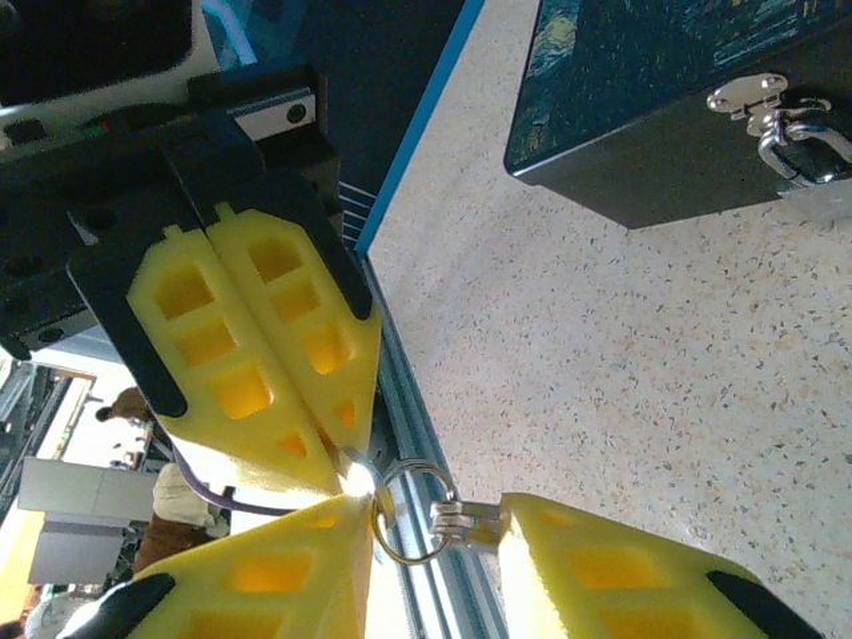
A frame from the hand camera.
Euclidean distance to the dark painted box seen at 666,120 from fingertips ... 161 millimeters.
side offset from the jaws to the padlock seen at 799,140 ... 120 millimeters to the right.
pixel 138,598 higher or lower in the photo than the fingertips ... Lower.
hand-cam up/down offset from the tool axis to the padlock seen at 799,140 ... 52 millimeters up.
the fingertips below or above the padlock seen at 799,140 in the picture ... Below.
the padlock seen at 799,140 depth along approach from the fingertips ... 111 millimeters.
